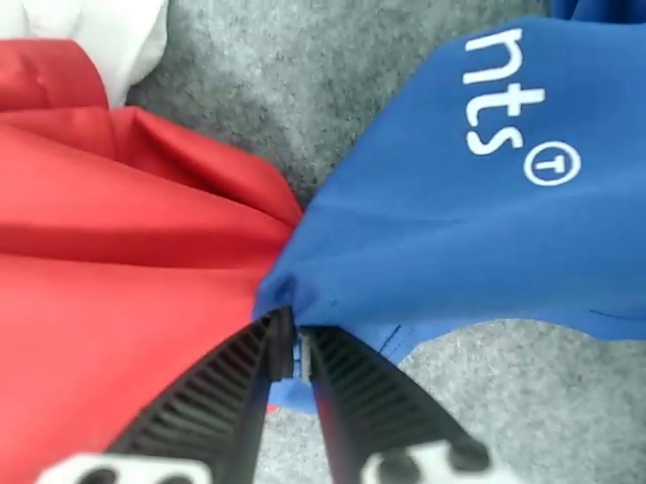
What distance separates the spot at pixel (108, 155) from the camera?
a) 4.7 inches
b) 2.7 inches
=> a
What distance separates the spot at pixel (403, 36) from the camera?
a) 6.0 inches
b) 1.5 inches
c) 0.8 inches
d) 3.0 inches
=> a
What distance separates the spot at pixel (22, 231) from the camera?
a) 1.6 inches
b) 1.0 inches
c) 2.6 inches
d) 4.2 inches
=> d
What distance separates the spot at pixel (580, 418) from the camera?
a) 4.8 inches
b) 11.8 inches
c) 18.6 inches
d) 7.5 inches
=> d
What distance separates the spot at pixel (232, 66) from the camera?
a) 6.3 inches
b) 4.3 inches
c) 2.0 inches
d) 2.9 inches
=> a
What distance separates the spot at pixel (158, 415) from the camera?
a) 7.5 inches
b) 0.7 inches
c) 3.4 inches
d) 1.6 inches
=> c
